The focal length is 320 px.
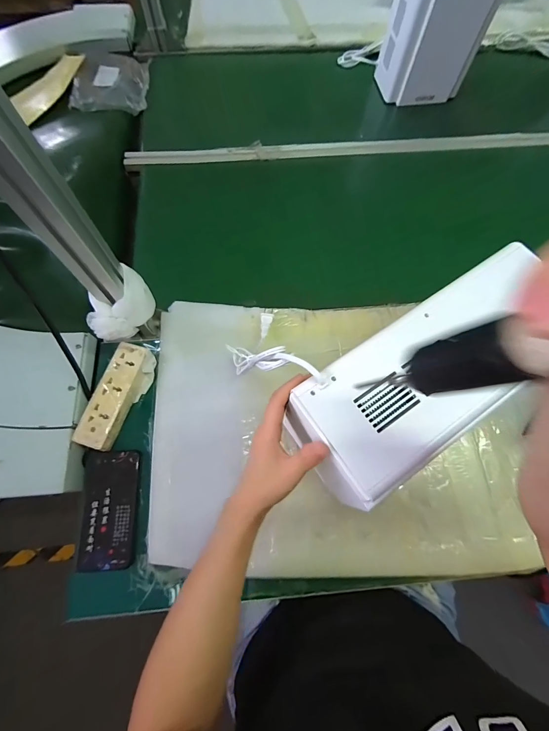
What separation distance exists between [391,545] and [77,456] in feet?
1.569

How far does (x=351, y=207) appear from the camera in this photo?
2.435 feet

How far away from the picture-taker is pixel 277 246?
80.4cm

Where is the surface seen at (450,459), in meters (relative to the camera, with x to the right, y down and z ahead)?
(0.275, 0.146, 0.508)

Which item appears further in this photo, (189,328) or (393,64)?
(393,64)

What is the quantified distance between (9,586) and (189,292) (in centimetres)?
129.7

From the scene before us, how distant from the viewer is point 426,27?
2.226 feet

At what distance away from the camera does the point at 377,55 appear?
0.848 metres

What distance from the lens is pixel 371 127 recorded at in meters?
0.927

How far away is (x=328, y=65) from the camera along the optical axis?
35.21 inches

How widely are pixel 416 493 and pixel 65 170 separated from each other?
0.980m

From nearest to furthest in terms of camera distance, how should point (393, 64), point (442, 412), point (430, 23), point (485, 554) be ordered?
1. point (442, 412)
2. point (485, 554)
3. point (430, 23)
4. point (393, 64)

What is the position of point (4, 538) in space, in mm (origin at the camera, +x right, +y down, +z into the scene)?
(-1048, 668, 1240)

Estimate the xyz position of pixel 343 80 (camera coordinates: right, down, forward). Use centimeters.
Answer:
(20.0, -83.5, 91.2)

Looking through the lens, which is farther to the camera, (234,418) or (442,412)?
(234,418)

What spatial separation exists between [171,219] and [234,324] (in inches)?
13.69

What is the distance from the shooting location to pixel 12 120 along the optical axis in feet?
0.789

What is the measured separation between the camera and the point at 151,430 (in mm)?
510

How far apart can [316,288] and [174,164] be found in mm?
435

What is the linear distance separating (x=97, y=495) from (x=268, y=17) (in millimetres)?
1346

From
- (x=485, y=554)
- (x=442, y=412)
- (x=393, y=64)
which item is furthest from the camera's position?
(x=393, y=64)

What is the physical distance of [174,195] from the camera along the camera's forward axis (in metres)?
0.715

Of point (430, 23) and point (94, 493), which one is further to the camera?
point (430, 23)
